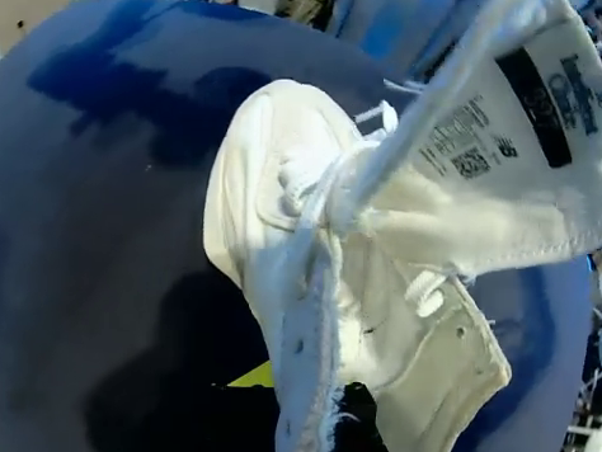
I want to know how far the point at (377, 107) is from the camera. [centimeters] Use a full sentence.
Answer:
From where the picture was taken, the point at (377, 107) is about 30.8 centimeters away.
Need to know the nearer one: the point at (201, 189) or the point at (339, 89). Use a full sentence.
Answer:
In this photo, of the point at (201, 189) and the point at (339, 89), the one closer to the camera is the point at (201, 189).
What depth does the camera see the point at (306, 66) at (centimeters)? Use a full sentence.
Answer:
Looking through the camera, the point at (306, 66) is about 31.6 centimeters away.
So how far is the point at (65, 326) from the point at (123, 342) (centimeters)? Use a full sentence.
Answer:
The 3D distance between the point at (65, 326) and the point at (123, 342) comes to 6.2 centimeters.
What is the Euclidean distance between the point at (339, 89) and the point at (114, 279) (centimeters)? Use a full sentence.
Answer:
The distance from the point at (339, 89) to the point at (114, 279) is 32.3 centimeters.
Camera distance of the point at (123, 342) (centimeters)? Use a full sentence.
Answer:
Along the camera's viewing axis, the point at (123, 342) is 15.9 centimeters out.
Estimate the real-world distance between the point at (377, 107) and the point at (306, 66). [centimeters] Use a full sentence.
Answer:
The distance separating the point at (377, 107) and the point at (306, 66) is roughly 10.9 centimeters.
